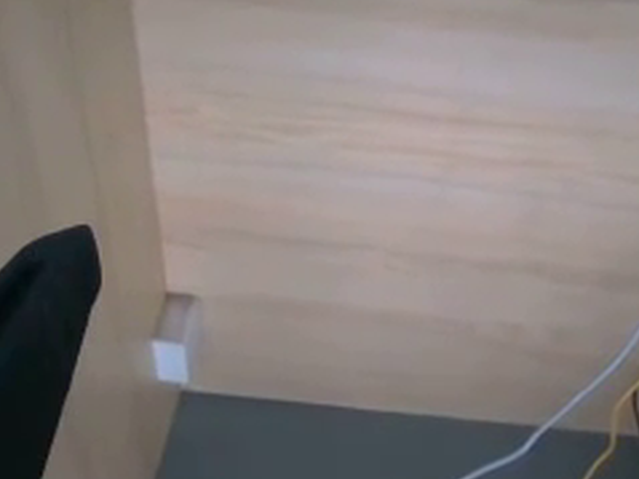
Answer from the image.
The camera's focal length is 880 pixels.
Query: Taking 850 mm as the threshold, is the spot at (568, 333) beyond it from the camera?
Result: Yes.
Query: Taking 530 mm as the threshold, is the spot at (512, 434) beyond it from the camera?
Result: Yes.
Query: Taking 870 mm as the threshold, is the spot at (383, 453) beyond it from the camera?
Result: Yes.
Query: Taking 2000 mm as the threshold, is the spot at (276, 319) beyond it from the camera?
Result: No.
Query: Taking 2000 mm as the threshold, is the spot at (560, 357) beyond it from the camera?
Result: No.
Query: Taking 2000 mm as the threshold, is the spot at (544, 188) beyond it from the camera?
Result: No.
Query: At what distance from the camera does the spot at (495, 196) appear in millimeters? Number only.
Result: 939
